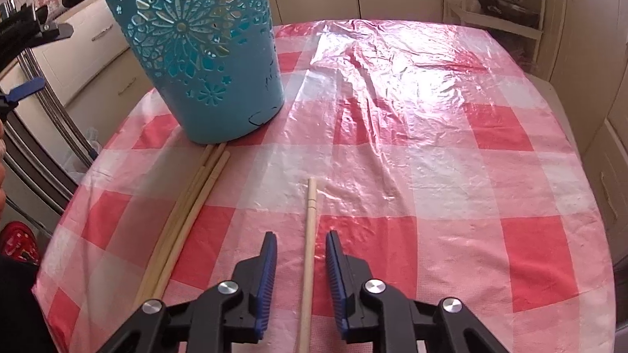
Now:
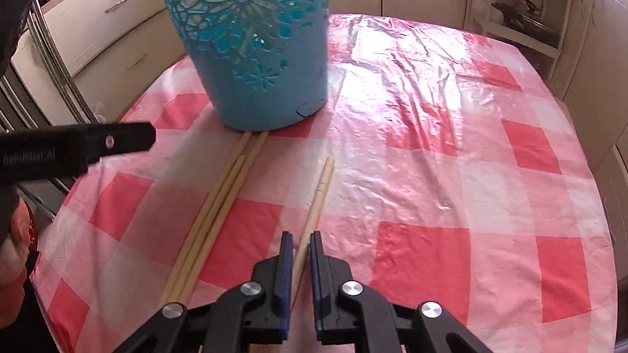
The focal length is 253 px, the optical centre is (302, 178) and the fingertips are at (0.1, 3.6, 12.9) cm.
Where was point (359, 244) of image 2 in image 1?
[300, 238]
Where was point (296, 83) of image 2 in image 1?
[243, 96]
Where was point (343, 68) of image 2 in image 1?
[301, 74]
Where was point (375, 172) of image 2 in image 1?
[320, 170]
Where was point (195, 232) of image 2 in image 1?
[163, 237]
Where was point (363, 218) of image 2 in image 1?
[305, 214]
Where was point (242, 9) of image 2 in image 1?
[182, 37]
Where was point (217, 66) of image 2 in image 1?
[173, 89]
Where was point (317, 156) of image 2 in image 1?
[268, 160]
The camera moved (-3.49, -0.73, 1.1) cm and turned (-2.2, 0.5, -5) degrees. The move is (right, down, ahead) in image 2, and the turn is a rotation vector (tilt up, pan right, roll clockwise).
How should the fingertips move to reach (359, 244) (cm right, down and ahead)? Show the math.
Match in image 1: (300, 238)
Lens distortion: small
Without the rotation = (300, 238) rotated by (2.2, -0.5, 5) degrees = (293, 227)
Disparity in x = 293 - 359 = -66 px
Pixels from centre = 293 - 302 = -9 px
Depth = (focal length * move right - pixels from centre * move ahead) / disparity = (253 * (-3.49) - (-9) * 1.1) / (-66) = (-882.97 - (-9.9)) / (-66) = -873.07 / (-66) = 13.2 cm
Right of the camera: about 3.1 cm
Down from the camera: about 3.6 cm
From the fingertips = (right, down, depth) - fingertips = (3.1, 3.6, 13.2) - (0.1, 3.6, 12.9) = (3.0, 0.0, 0.3) cm
Between the fingers? maybe
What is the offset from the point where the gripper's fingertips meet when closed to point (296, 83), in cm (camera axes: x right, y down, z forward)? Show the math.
Match in image 1: (243, 96)
Lens distortion: small
Without the rotation = (243, 96) rotated by (2.2, -0.5, 5) degrees = (248, 80)
Disparity in x = 248 - 296 = -48 px
Pixels from centre = 248 - 302 = -54 px
Depth = (focal length * move right - pixels from centre * move ahead) / disparity = (253 * (-3.49) - (-54) * 1.1) / (-48) = (-882.97 - (-59.4)) / (-48) = -823.57 / (-48) = 17.2 cm
Right of the camera: about -0.4 cm
Down from the camera: about -6.8 cm
From the fingertips = (right, down, depth) - fingertips = (-0.4, -6.8, 17.2) - (0.1, 3.6, 12.9) = (-0.5, -10.4, 4.3) cm
Between the fingers? no
